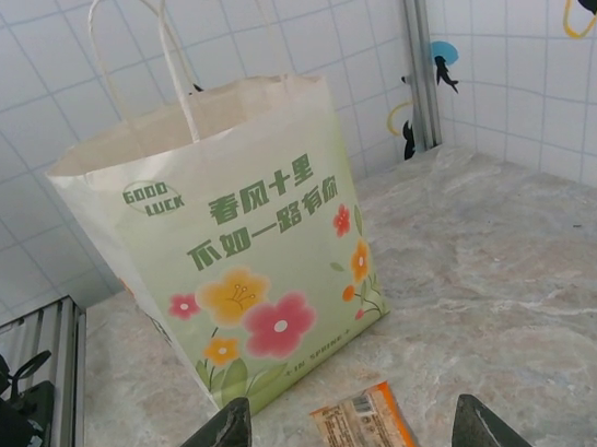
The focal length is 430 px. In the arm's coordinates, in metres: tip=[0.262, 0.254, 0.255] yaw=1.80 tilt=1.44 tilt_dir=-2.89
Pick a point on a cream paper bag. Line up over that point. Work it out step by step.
Cream paper bag: pixel (231, 219)
Where the gripper would land: below the picture
Offset right in the picture ≈ -0.096 m
Offset up in the picture ≈ 0.212 m
Picture right, in the arm's axes = (cos(yaw), sin(yaw)) = (cos(1.80), sin(1.80)) = (-0.227, 0.974)
Picture up, in the arm's axes = (-sin(yaw), cos(yaw)) = (-0.974, -0.227)
Move = offset right * picture right + offset up * picture up = -0.096 * (-0.227, 0.974) + 0.212 * (-0.974, -0.227) = (-0.185, -0.142) m
Target = tip + move = (0.262, 0.254) + (-0.185, -0.142) = (0.077, 0.112) m
Distance to move = sqrt((-0.185)^2 + (-0.142)^2) = 0.233 m
Lined up before the move (within 0.02 m)? 0.233 >= 0.02, so no
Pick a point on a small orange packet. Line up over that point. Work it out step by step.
Small orange packet: pixel (370, 440)
Where the gripper would land: below the picture
Offset right in the picture ≈ -0.037 m
Offset up in the picture ≈ 0.144 m
Picture right, in the arm's axes = (cos(yaw), sin(yaw)) = (cos(1.80), sin(1.80)) = (-0.227, 0.974)
Picture up, in the arm's axes = (-sin(yaw), cos(yaw)) = (-0.974, -0.227)
Move = offset right * picture right + offset up * picture up = -0.037 * (-0.227, 0.974) + 0.144 * (-0.974, -0.227) = (-0.132, -0.069) m
Target = tip + move = (0.262, 0.254) + (-0.132, -0.069) = (0.130, 0.185) m
Distance to move = sqrt((-0.132)^2 + (-0.069)^2) = 0.149 m
Lined up before the move (within 0.02 m)? 0.149 >= 0.02, so no
